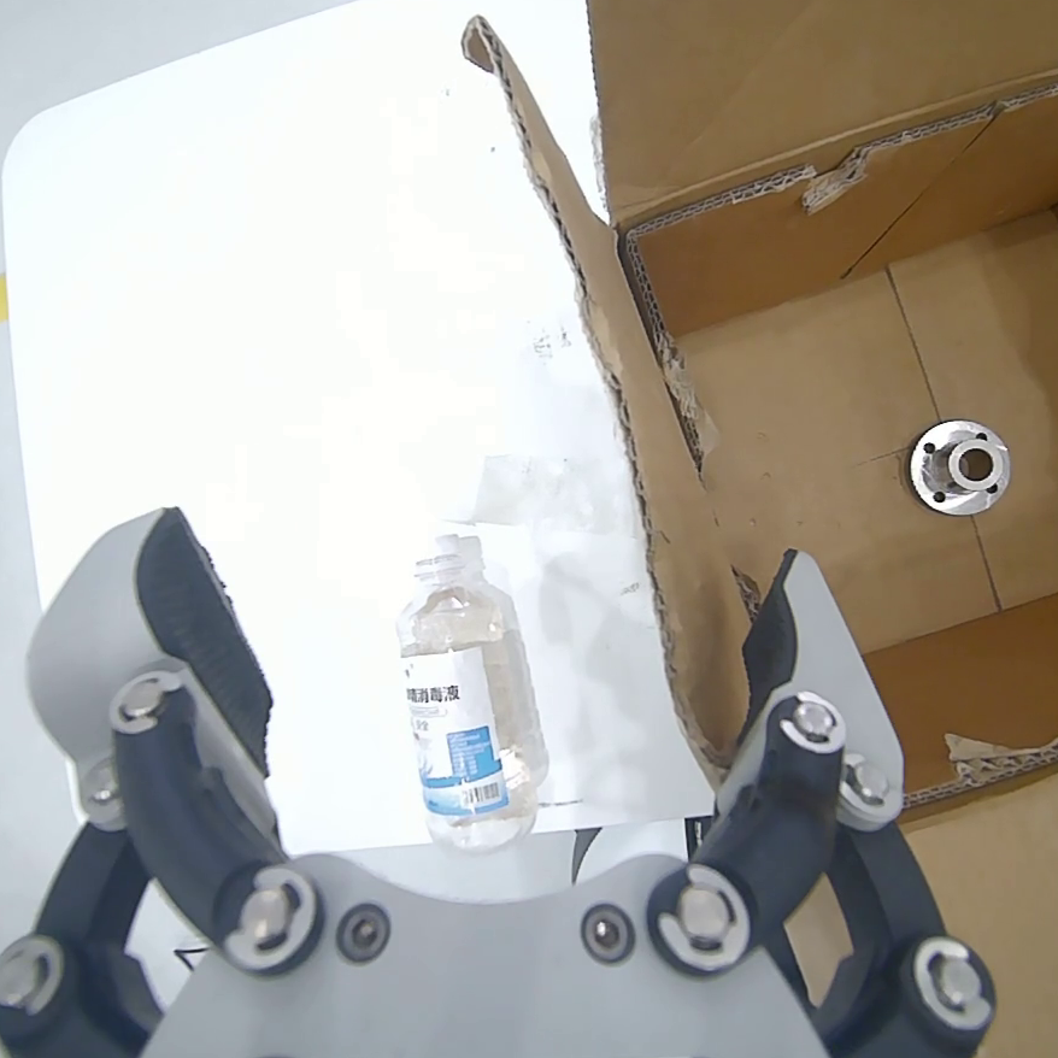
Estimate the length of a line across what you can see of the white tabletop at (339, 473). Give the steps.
True size ≈ 58.5 cm
Opposite edges: (269, 31), (398, 844)
Size in the image = √((398 − 269)² + (844 − 31)²) = 823 px
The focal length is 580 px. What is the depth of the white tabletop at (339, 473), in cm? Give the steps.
Depth = focal length × true size ÷ size in the image = 580 × 58.5 ÷ 823 = 41.2 cm
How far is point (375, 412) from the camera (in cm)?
38.8
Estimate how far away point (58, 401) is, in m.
0.420
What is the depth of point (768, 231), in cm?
24.7
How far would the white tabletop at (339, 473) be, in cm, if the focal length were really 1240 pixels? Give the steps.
Depth = focal length × true size ÷ size in the image = 1240 × 58.5 ÷ 823 = 88.1 cm
